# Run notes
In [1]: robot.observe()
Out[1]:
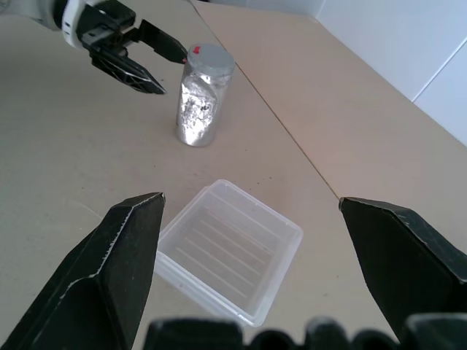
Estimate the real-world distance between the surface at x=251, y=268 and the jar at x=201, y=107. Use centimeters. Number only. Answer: 17.5
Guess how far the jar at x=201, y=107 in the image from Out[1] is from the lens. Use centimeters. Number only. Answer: 31.8
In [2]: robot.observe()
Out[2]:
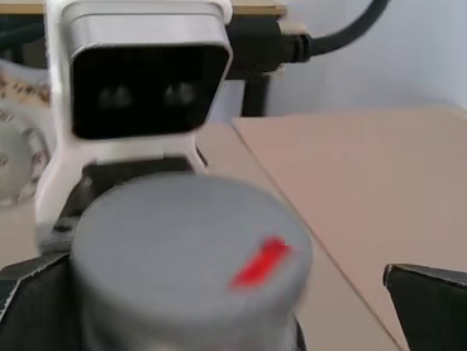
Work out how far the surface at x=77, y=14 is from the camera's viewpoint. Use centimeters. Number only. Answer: 11.9
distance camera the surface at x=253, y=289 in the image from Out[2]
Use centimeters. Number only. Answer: 8.6
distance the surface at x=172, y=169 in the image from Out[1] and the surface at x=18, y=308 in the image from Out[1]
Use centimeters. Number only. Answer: 17.8
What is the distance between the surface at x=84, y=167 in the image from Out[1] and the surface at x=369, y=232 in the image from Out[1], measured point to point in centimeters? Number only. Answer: 28.0
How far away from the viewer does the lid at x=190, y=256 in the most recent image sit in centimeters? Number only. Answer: 9.2
